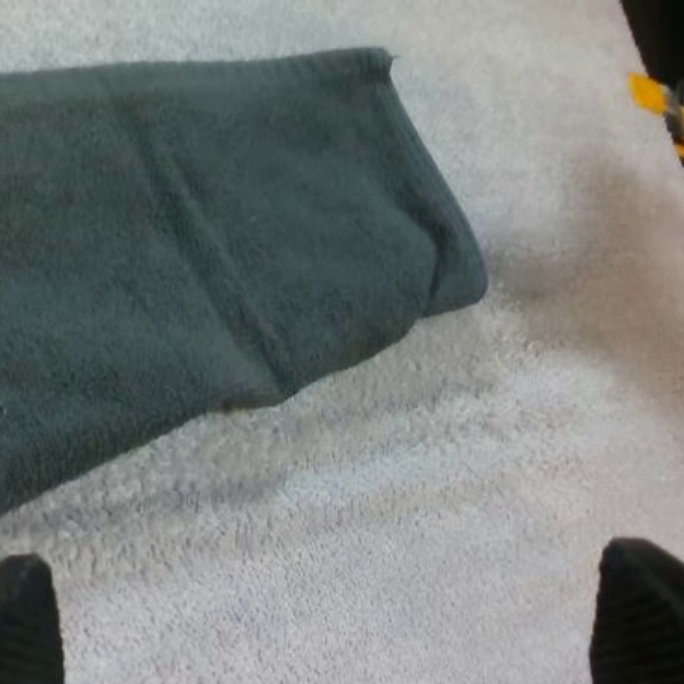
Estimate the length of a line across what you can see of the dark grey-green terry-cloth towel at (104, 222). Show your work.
Physical size ≈ 14.1 cm
Opposite edges: (44, 72), (185, 420)
Size in the image = sqrt((185 - 44)^2 + (420 - 72)^2) = 375 px
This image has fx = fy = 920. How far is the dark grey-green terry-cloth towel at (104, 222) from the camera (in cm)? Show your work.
Distance from the camera = focal length * physical size / size in the image = 920 * 14.1 / 375 = 34.6 cm
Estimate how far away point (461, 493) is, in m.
0.41
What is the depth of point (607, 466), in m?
0.49
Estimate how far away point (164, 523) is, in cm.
31.8
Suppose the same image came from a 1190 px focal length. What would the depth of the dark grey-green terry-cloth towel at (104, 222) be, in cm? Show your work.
Distance from the camera = focal length * physical size / size in the image = 1190 * 14.1 / 375 = 44.7 cm
